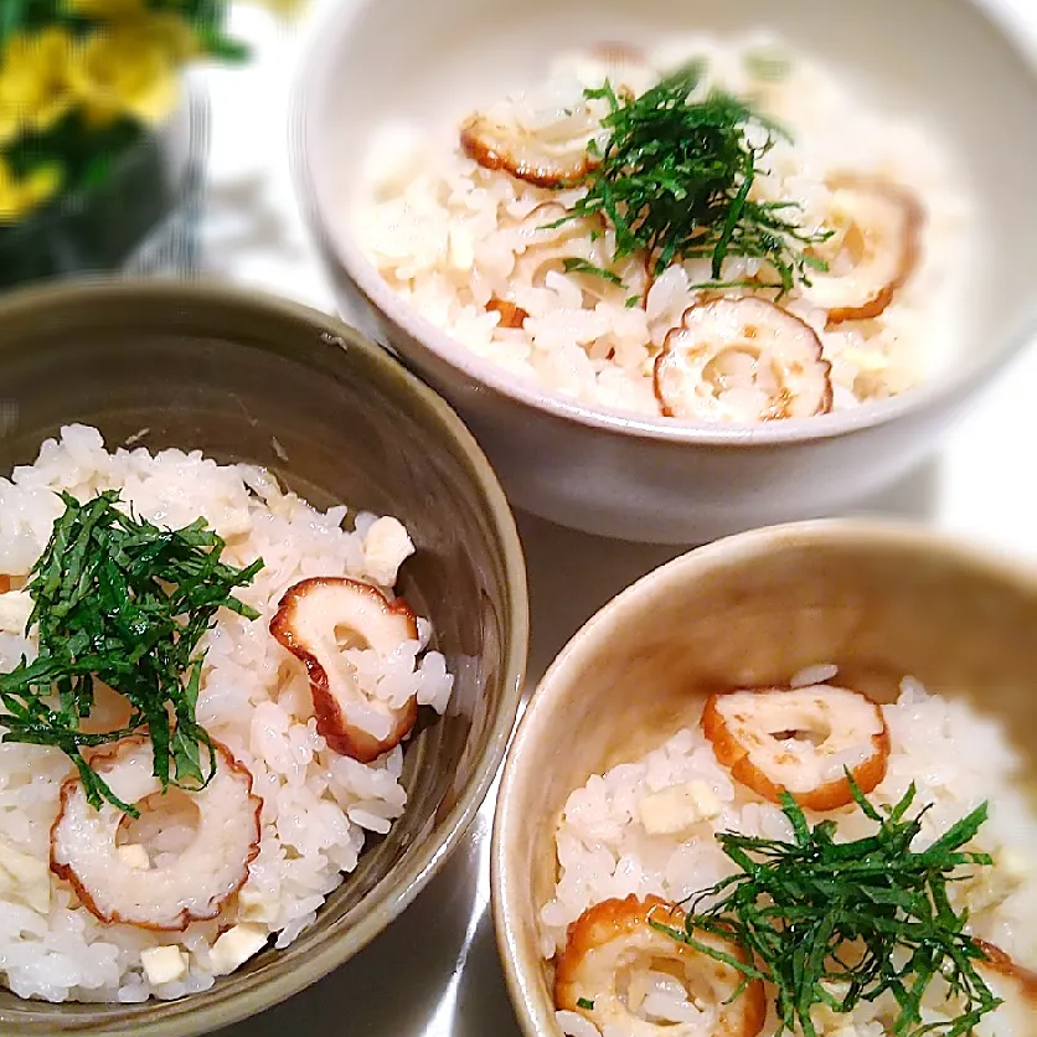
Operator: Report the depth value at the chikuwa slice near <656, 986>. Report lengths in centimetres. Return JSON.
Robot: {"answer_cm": 28.0}
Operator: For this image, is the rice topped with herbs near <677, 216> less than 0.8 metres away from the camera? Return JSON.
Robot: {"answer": true}
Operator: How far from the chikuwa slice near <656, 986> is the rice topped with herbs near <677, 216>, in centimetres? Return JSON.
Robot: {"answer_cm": 13.0}
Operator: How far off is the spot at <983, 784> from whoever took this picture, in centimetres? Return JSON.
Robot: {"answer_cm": 29.6}
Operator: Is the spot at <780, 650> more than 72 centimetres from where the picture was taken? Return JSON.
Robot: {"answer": false}
